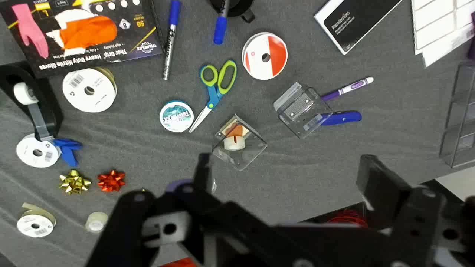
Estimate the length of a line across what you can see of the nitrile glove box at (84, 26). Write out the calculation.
Real span ≈ 23.9 cm
Endpoints: (16, 40), (153, 14)
Span in pixels = √((153 − 16)² + (40 − 14)²) = 139 px
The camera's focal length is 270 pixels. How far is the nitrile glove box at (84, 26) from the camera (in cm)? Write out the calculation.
Depth = focal length × real span ÷ span in pixels = 270 × 23.9 ÷ 139 = 46.4 cm
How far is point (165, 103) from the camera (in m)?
0.638
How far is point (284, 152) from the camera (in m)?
0.788
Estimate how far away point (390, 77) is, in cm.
73.6
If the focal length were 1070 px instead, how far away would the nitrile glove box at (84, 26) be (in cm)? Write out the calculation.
Depth = focal length × real span ÷ span in pixels = 1070 × 23.9 ÷ 139 = 184.0 cm
